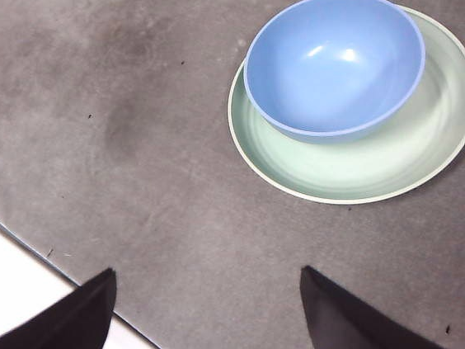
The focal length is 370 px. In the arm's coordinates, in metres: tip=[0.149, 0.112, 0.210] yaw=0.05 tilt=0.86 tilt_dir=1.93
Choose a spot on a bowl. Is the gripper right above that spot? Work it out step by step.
Bowl: at (333, 63)
Going straight down, the gripper lands at: (289, 329)
Offset right in the image ~ 0.064 m
Offset up in the image ~ 0.239 m
Image right, in the arm's axes = (cos(yaw), sin(yaw)) = (cos(0.05), sin(0.05)) = (0.999, 0.050)
Image up, in the arm's axes = (-sin(yaw), cos(yaw)) = (-0.050, 0.999)
Move = offset right * image right + offset up * image up = 0.064 * (0.999, 0.050) + 0.239 * (-0.050, 0.999) = (0.052, 0.242) m
New position = tip + move = (0.149, 0.112) + (0.052, 0.242) = (0.201, 0.354) m
Distance to move = sqrt(0.052**2 + 0.242**2) = 0.248 m
Lined up (within 0.02 m)? 0.248 >= 0.02, so no
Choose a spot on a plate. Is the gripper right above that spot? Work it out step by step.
Plate: at (349, 162)
Going straight down, the gripper lands at: (289, 329)
Offset right in the image ~ 0.064 m
Offset up in the image ~ 0.132 m
Image right, in the arm's axes = (cos(yaw), sin(yaw)) = (cos(0.05), sin(0.05)) = (0.999, 0.050)
Image up, in the arm's axes = (-sin(yaw), cos(yaw)) = (-0.050, 0.999)
Move = offset right * image right + offset up * image up = 0.064 * (0.999, 0.050) + 0.132 * (-0.050, 0.999) = (0.057, 0.135) m
New position = tip + move = (0.149, 0.112) + (0.057, 0.135) = (0.206, 0.247) m
Distance to move = sqrt(0.057**2 + 0.135**2) = 0.147 m
Lined up (within 0.02 m)? 0.147 >= 0.02, so no
